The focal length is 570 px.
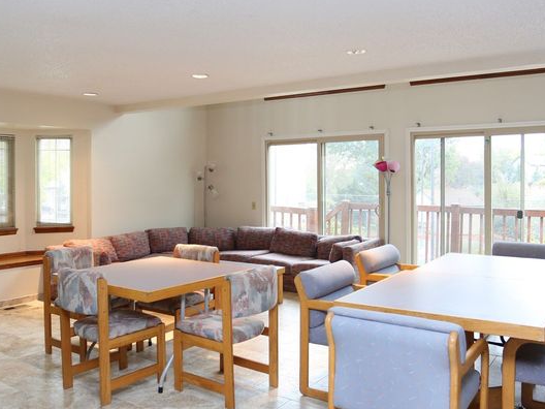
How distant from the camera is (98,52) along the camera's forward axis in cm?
404

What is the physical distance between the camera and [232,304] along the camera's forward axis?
11.3ft

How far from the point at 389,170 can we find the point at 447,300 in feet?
12.0

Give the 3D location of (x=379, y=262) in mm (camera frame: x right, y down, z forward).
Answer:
(808, 445, 4309)

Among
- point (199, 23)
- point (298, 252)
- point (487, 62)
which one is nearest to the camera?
point (199, 23)

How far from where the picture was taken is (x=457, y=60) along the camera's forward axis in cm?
445

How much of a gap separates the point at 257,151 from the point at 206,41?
4138mm

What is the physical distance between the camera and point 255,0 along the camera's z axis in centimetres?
295

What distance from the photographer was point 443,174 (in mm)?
6463

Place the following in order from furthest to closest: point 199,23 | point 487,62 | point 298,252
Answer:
point 298,252
point 487,62
point 199,23

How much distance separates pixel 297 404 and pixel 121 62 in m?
2.80

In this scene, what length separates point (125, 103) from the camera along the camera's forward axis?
264 inches

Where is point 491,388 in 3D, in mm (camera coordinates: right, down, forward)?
(1273, 1072, 3269)

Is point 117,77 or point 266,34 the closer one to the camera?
point 266,34

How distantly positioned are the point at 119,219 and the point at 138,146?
0.99m

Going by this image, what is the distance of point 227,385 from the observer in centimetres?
334

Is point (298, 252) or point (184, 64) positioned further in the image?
point (298, 252)

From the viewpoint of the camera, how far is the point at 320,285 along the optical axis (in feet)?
11.1

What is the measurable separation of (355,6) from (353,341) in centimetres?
175

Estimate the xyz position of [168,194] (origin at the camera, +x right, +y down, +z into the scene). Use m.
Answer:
(-1.41, -0.13, 7.76)

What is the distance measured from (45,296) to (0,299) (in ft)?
6.79

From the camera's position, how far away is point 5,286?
19.9ft
